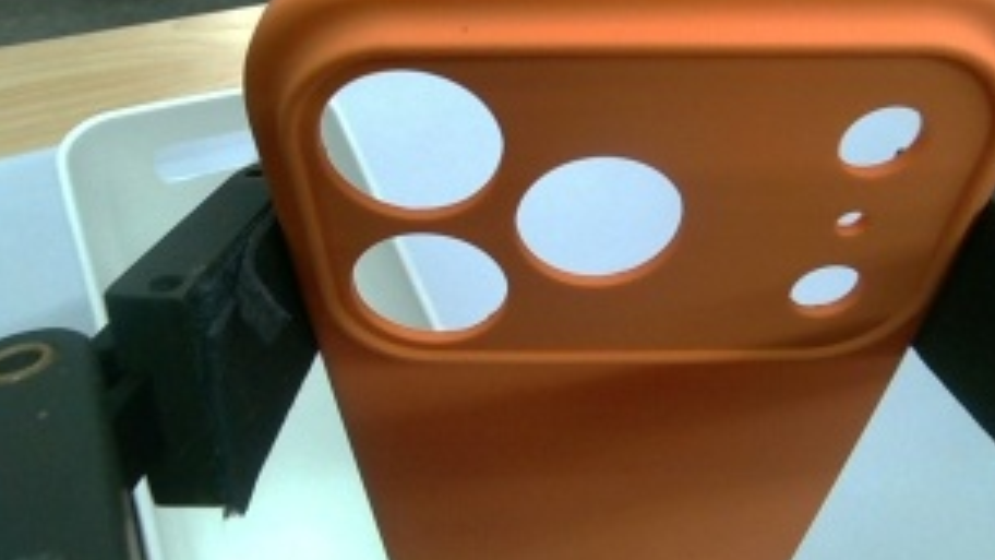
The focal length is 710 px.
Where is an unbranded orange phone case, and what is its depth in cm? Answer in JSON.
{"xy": [613, 433], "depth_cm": 9.7}
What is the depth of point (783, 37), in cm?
6.4
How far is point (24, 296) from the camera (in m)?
0.307
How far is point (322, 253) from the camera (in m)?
0.079
